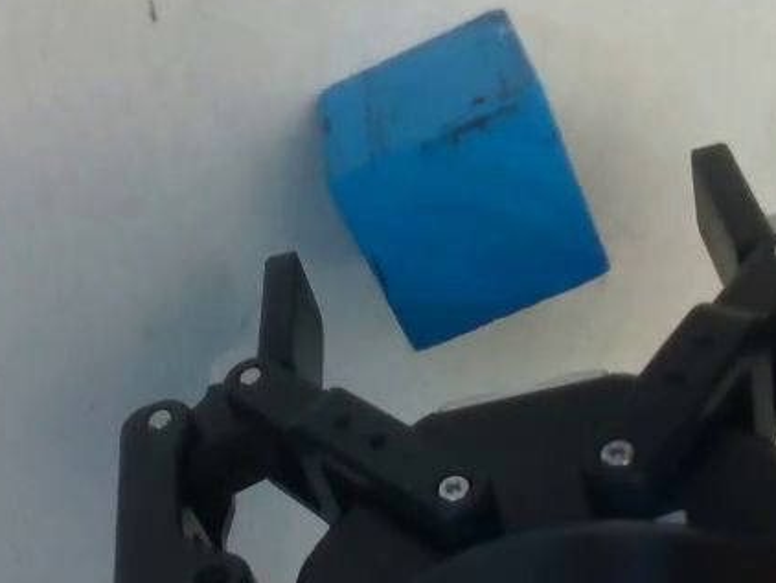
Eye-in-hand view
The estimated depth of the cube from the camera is 23 cm.
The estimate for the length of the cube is 7 cm.
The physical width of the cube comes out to 5 cm.
